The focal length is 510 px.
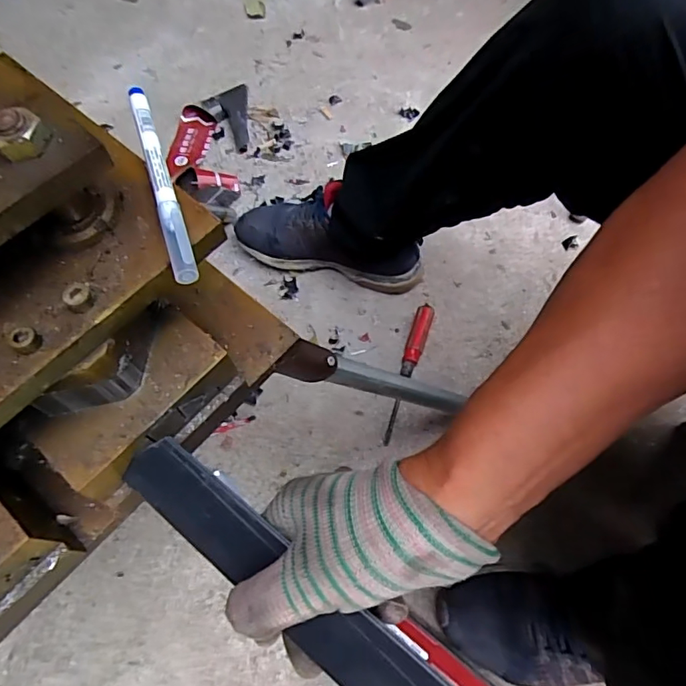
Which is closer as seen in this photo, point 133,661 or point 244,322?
point 244,322

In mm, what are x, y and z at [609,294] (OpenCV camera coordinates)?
(126, -23, 239)

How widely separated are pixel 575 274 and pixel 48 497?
1.126 feet

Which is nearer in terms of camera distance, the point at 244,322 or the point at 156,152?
the point at 156,152

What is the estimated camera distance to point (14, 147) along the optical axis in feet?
0.700

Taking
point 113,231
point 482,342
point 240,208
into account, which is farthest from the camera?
point 240,208

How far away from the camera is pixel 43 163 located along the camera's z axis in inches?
8.61

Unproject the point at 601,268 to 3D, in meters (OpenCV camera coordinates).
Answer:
(0.128, -0.037, 0.249)

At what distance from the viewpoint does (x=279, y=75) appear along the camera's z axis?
0.966 metres

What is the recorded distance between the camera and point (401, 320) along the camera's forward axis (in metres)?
0.739

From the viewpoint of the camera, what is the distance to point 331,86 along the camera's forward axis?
944 mm

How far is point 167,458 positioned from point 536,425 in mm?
196

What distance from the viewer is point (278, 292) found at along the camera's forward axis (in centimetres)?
76.7

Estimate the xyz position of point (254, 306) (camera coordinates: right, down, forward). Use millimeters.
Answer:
(-67, -28, 387)

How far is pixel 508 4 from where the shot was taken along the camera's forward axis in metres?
1.054

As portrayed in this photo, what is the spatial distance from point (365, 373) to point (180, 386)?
216mm

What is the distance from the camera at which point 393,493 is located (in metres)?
0.233

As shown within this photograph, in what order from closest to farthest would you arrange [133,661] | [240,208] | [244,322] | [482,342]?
[244,322]
[133,661]
[482,342]
[240,208]

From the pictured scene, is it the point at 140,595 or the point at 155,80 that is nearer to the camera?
the point at 140,595

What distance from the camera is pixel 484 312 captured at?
74.0 cm

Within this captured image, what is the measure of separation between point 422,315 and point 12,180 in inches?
21.82

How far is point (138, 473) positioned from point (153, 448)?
0.72 inches

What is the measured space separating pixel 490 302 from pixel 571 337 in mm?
522
